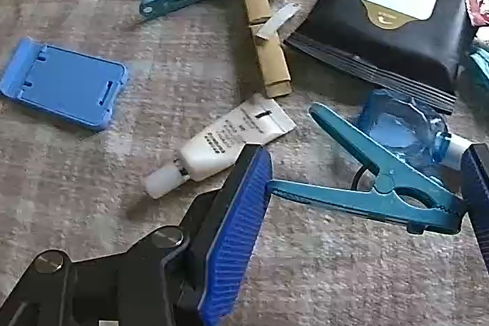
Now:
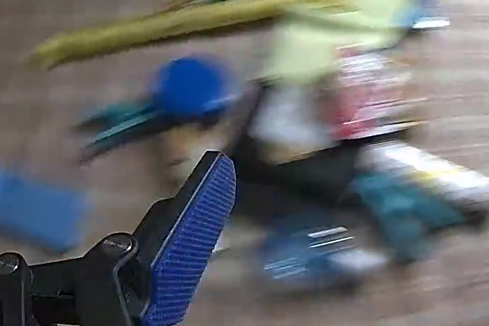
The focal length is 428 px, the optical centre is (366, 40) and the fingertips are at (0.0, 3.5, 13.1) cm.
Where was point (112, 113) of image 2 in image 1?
out of view
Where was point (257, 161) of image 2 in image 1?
[344, 26]
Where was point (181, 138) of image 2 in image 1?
out of view
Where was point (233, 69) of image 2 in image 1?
out of view
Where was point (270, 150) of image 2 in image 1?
[357, 17]
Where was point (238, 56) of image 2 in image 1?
out of view
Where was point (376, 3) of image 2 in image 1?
out of view
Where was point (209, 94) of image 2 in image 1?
out of view
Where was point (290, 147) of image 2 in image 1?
[380, 15]
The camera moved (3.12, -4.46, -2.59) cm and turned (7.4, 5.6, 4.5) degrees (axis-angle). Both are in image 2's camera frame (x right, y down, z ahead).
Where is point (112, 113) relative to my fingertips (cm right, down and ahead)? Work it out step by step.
In image 1: out of view, so can't triangulate
Depth ≈ 22.8 cm
Right of the camera ≈ -15.7 cm
Down from the camera ≈ 4.5 cm
From the fingertips = (right, down, depth) − fingertips = (-15.7, 4.5, 22.8) − (0.0, 3.5, 13.1) = (-15.7, 1.0, 9.7) cm
Between the fingers? no
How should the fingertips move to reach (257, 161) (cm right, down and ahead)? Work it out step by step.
In image 1: (344, 26)
Lens distortion: too large to triangulate
Depth ≈ 21.9 cm
Right of the camera ≈ -5.9 cm
Down from the camera ≈ 6.5 cm
From the fingertips = (right, down, depth) − fingertips = (-5.9, 6.5, 21.9) − (0.0, 3.5, 13.1) = (-5.9, 3.0, 8.8) cm
Between the fingers? no
